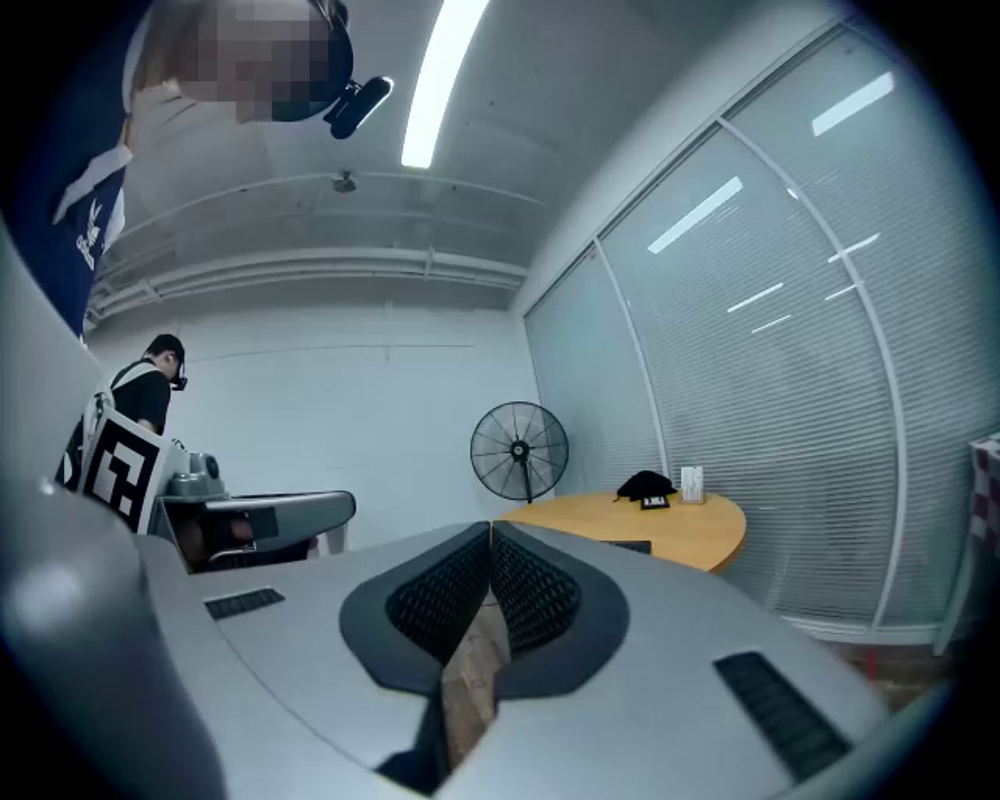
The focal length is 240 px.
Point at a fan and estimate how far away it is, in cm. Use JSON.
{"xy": [519, 446], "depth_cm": 182.9}
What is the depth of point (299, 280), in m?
1.784
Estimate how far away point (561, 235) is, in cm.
165.7
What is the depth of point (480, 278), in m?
2.102
